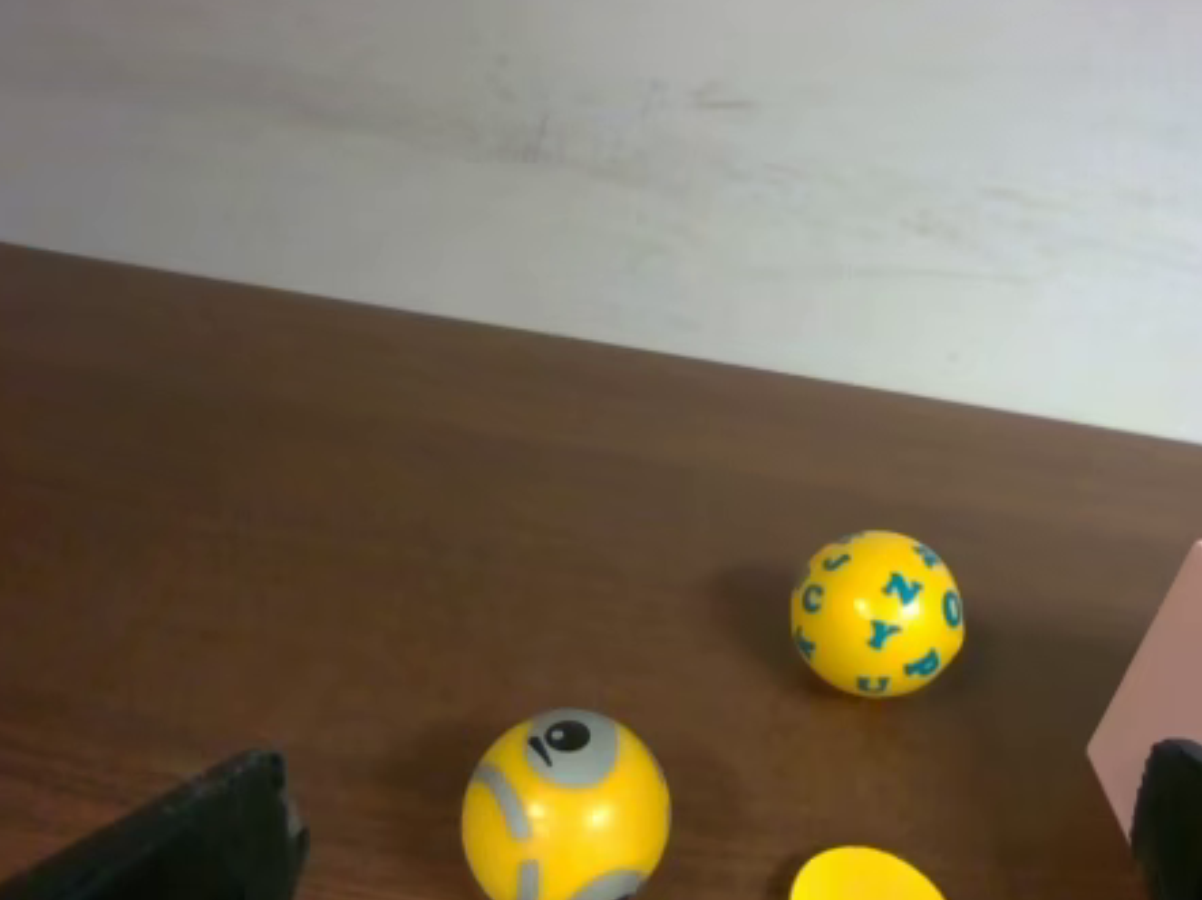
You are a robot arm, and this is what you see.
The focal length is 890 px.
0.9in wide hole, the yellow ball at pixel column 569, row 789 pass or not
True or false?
false
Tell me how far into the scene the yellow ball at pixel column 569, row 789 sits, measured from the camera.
22.7cm
